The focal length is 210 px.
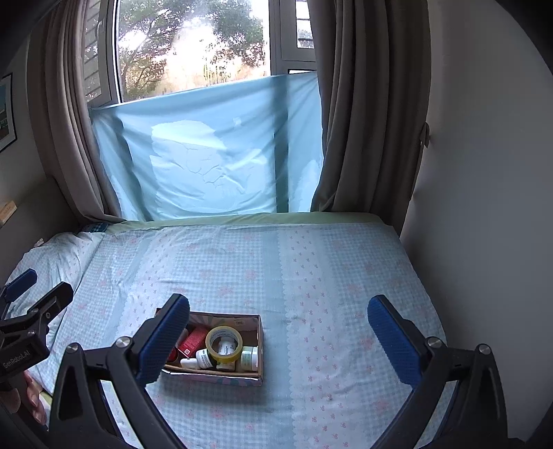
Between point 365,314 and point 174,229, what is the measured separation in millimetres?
869

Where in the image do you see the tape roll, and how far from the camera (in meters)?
(224, 344), 0.502 meters

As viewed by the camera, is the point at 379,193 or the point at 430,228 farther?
the point at 379,193

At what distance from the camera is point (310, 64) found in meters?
0.728

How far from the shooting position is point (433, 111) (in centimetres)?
59.4

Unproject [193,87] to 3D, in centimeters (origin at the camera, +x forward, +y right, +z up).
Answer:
(79.0, -41.3, 72.8)

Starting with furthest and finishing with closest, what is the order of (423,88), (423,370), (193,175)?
(193,175) → (423,88) → (423,370)

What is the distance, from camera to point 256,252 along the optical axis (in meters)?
0.807

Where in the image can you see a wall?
(484, 173)

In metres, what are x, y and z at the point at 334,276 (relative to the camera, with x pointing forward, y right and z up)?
(0.707, 0.202, -0.144)

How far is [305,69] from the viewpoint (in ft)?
2.456

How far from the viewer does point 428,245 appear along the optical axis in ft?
2.569

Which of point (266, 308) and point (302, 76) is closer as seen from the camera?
point (266, 308)

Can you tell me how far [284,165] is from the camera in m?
1.080

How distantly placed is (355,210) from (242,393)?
931 millimetres

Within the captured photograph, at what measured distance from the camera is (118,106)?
2.414ft

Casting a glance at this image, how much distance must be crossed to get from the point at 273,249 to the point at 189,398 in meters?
0.607

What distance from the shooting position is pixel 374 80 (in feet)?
1.925

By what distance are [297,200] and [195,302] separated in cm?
82.4

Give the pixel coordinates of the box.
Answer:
(258, 332)
